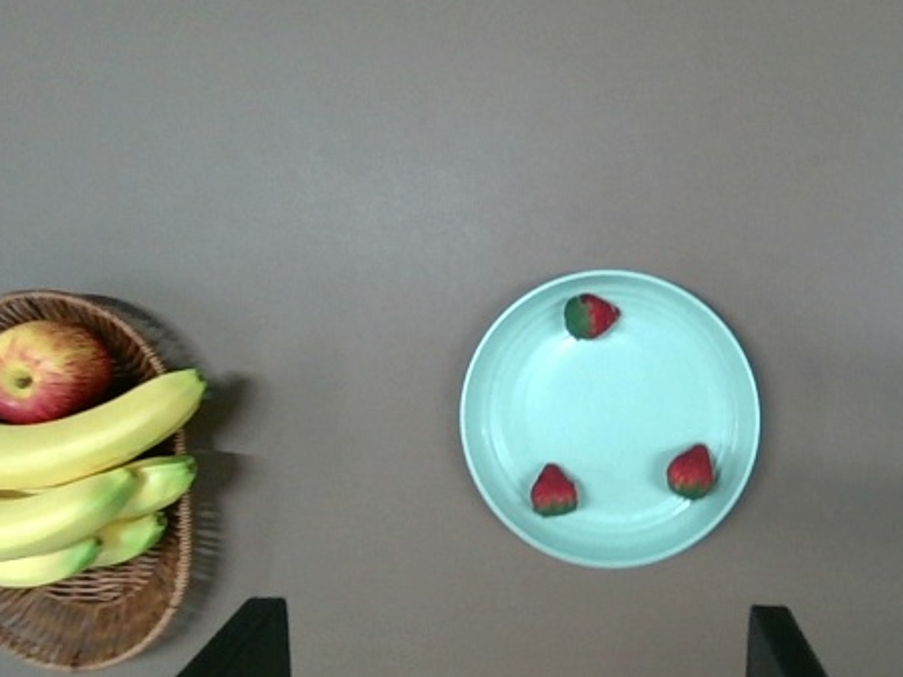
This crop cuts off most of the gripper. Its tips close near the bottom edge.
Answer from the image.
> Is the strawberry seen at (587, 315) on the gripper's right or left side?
That's right.
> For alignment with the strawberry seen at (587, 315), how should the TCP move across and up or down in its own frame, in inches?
It's 0.9 in right and 2.3 in up in the gripper's frame.
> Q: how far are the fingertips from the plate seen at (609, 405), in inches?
About 14.9 in.
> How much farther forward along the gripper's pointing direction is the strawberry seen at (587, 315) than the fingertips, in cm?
35.3 cm from the fingertips.
